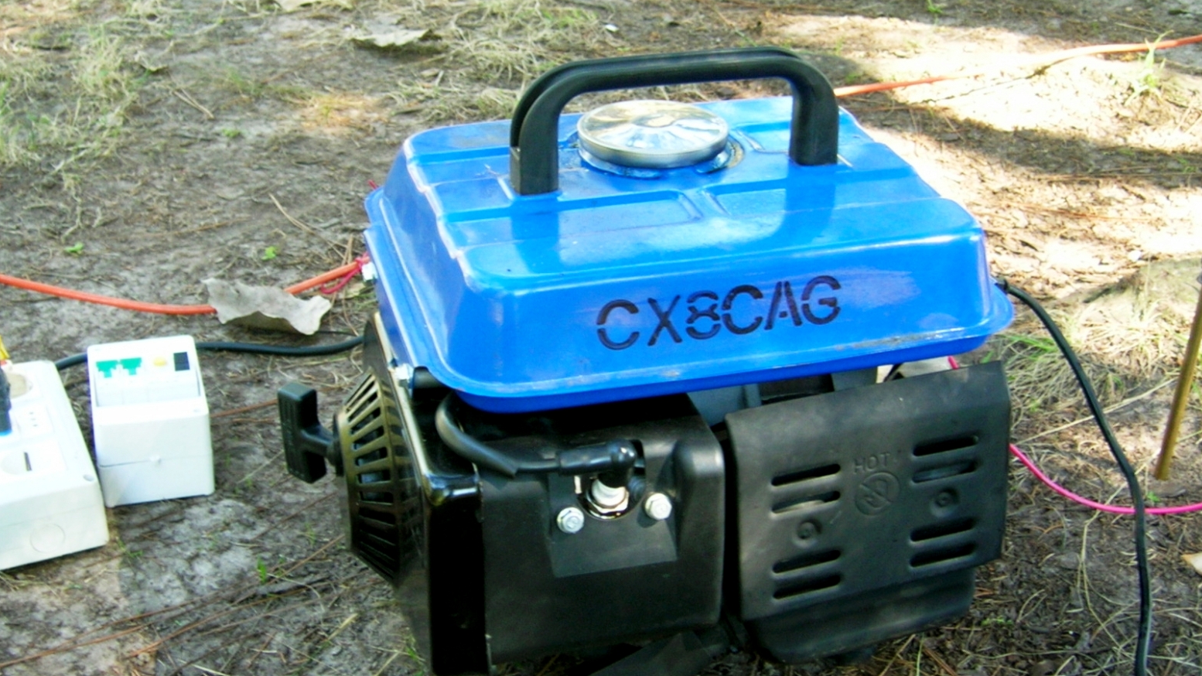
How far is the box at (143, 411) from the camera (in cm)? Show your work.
Endpoints: (139, 339), (158, 500)
True size ≈ 11.9 cm
Size in pixels = sqrt((158 - 139)^2 + (500 - 339)^2) = 162 px
Focal length ≈ 1640 px
Distance = focal length * true size / size in pixels = 1640 * 11.9 / 162 = 120.5 cm
